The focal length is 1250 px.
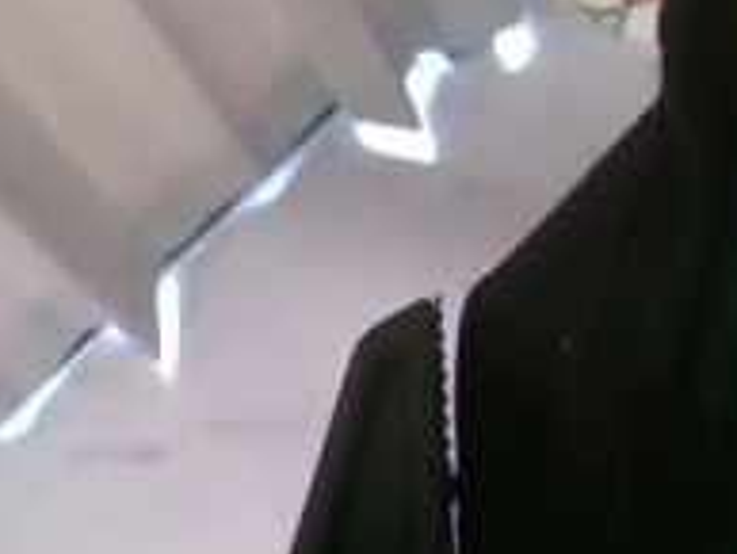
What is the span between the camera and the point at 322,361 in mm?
1384

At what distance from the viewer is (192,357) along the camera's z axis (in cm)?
145.3

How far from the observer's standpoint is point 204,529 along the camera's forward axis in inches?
52.01

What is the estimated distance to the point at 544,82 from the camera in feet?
4.88

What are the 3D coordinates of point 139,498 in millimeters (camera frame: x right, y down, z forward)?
(-255, 251, 1369)

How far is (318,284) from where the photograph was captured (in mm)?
1449

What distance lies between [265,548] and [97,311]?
13.28 inches

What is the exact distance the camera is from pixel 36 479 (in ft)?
4.69

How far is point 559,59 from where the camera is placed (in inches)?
58.78

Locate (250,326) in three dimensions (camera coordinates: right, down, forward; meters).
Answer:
(-0.137, 0.062, 1.446)

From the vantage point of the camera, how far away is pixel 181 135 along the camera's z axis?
1459 millimetres

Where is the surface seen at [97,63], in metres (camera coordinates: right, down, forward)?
(-0.287, -0.223, 1.333)

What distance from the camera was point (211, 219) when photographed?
154.0cm

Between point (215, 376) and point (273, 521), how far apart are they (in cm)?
21.2

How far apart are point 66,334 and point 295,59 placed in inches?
16.89
